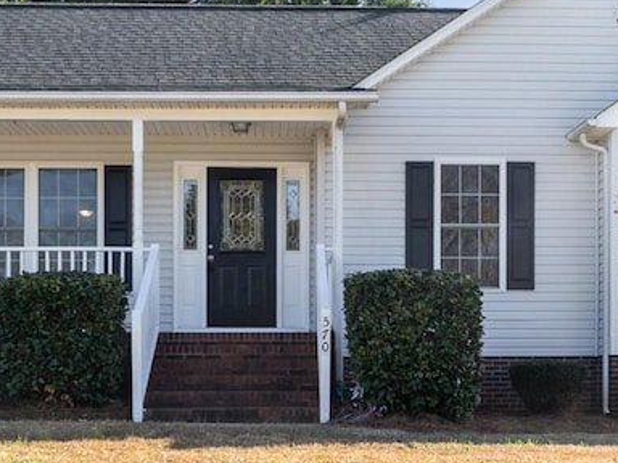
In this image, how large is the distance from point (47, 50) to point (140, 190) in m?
3.41

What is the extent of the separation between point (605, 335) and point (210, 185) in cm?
520

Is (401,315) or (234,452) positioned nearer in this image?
(234,452)

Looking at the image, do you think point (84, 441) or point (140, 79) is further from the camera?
point (140, 79)

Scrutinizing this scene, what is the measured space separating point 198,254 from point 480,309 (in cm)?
428

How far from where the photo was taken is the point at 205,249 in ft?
48.2

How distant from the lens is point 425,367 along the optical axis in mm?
11430

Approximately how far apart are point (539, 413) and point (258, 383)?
3.17 metres

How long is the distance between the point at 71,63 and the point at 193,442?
22.3 ft

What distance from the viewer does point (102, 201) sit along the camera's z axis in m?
14.8

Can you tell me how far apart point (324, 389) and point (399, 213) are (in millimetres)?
3016

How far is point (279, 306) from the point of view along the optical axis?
48.0 ft

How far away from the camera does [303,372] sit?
41.8 ft

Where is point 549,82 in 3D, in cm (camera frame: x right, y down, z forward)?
(288, -179, 1385)

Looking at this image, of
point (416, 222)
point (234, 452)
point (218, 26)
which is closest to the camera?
point (234, 452)

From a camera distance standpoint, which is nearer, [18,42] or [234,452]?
[234,452]

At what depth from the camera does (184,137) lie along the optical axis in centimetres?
1475

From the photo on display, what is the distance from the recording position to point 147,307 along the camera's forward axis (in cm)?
1240

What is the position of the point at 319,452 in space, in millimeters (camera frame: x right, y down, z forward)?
(82, 1724, 9113)

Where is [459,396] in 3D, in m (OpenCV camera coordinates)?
(1.49, 1.63, 11.55)

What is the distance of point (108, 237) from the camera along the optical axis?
14723 millimetres

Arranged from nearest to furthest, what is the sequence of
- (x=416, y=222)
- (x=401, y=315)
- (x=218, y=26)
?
(x=401, y=315)
(x=416, y=222)
(x=218, y=26)

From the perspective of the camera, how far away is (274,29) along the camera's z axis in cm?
1624
